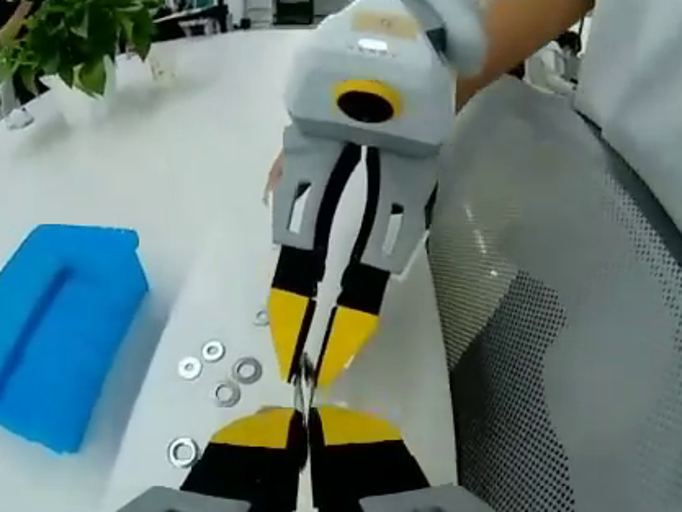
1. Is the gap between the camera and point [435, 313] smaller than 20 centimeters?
no
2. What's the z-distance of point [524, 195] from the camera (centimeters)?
27.2 centimeters
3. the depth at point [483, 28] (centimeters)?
11.5 centimeters
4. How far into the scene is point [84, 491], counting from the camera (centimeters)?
12.6 centimeters
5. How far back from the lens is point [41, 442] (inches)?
4.6 inches
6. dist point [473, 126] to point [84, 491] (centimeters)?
44.6 centimeters
